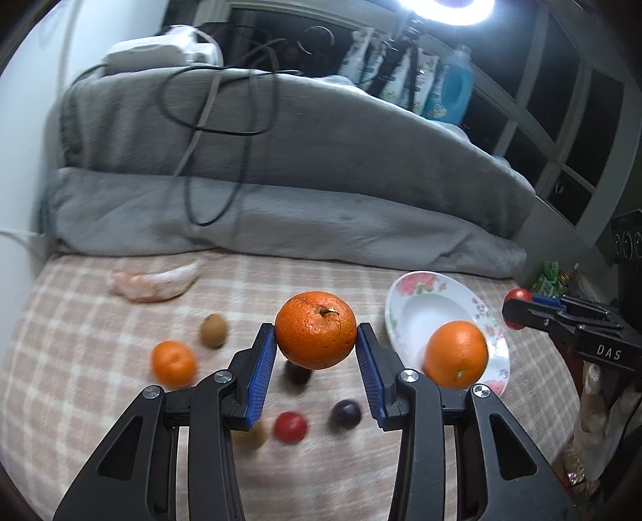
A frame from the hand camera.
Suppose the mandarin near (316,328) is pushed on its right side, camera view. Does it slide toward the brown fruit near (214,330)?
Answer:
Yes
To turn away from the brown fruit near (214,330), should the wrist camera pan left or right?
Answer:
Right
